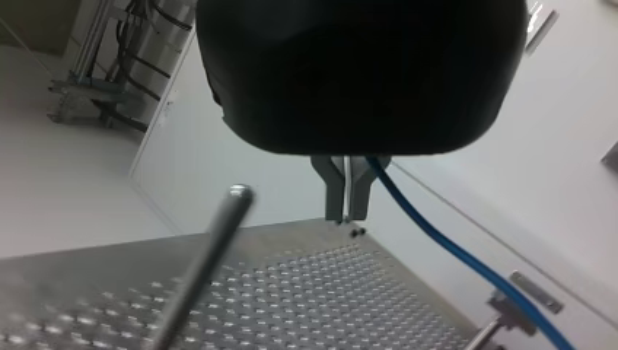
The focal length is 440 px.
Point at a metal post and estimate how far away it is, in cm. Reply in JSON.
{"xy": [239, 200], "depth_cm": 18.9}
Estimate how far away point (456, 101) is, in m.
0.08
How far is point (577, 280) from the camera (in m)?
1.01
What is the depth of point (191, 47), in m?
1.52
